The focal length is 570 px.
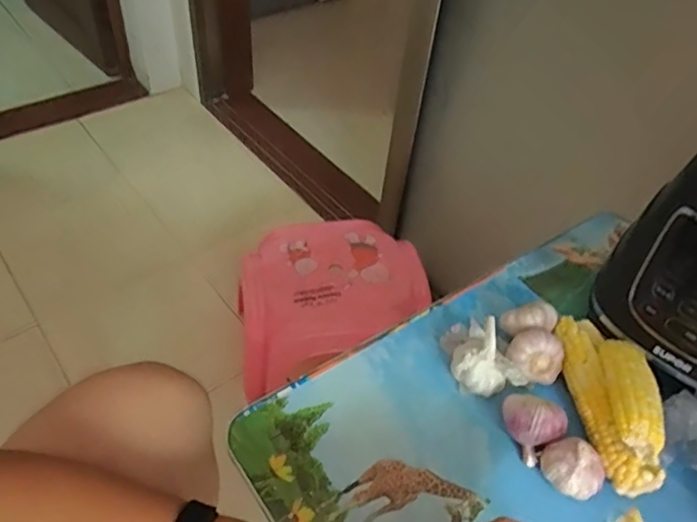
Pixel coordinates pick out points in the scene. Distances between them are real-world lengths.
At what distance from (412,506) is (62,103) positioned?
1.641 meters

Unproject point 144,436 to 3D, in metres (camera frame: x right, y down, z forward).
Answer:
(-0.153, 0.131, 0.430)

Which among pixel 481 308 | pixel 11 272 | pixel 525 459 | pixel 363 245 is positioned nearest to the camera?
pixel 525 459

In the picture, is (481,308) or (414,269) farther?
(414,269)

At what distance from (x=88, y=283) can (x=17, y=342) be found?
299 millimetres

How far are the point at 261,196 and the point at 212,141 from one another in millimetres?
266

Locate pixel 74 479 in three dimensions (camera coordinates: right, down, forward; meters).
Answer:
(-0.162, 0.130, 0.340)

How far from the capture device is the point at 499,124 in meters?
1.061

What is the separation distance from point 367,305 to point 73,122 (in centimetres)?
117.8

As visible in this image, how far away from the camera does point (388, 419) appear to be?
54.4 cm

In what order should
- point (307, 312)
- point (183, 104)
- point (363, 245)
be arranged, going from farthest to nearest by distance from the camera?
1. point (183, 104)
2. point (363, 245)
3. point (307, 312)

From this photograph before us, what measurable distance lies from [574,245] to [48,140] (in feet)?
4.829

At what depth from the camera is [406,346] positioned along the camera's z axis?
60.4cm

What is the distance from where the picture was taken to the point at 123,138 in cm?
166.8

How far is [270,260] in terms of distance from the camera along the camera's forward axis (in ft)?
3.366

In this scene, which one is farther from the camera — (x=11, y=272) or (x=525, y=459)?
(x=11, y=272)

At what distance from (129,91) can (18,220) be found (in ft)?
1.729

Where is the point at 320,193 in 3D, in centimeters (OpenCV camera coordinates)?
(-8.0, -19.4, 164.5)

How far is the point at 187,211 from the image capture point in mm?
1532

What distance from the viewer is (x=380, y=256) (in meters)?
1.070

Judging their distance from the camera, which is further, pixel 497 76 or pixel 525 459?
pixel 497 76

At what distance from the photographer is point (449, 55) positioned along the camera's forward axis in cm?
98.3

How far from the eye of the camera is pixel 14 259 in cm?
142.0
